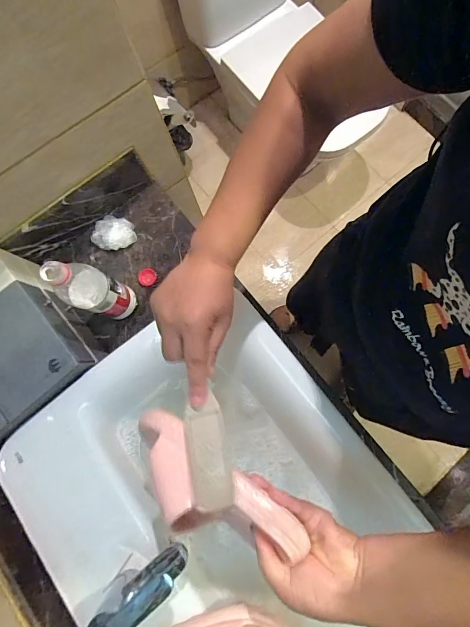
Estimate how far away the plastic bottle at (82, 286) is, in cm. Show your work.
Opposite edges: (39, 270), (136, 307)
Physical size ≈ 16.4 cm
Apparent size = √((136 − 39)² + (307 − 270)²) = 104 px
Focal length ≈ 360 px
Depth = focal length × physical size ÷ apparent size = 360 × 16.4 ÷ 104 = 56.8 cm
